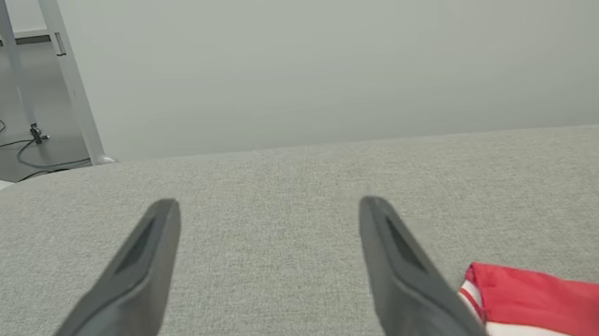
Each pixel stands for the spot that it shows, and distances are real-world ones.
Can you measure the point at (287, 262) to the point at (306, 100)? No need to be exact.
approximately 0.37 m

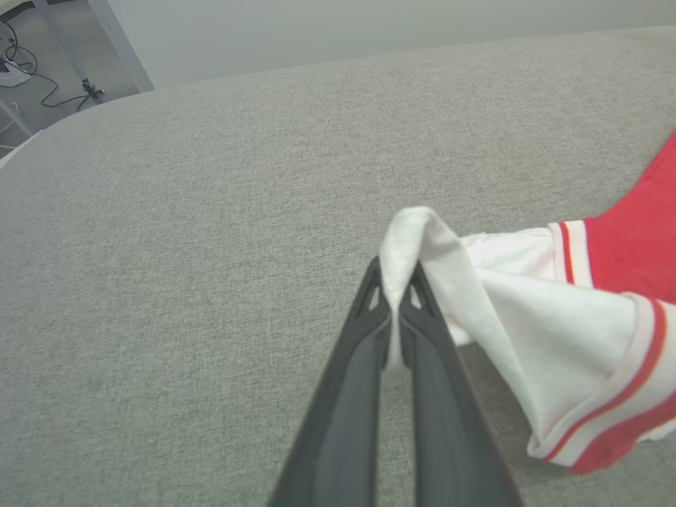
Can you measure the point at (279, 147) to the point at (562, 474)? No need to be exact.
approximately 0.24 m

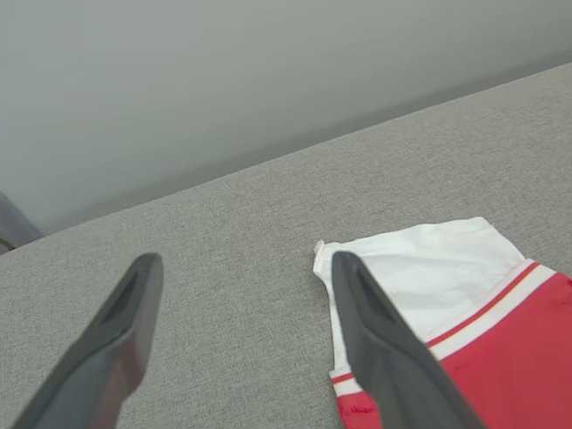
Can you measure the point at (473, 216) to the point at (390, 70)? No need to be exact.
approximately 0.29 m

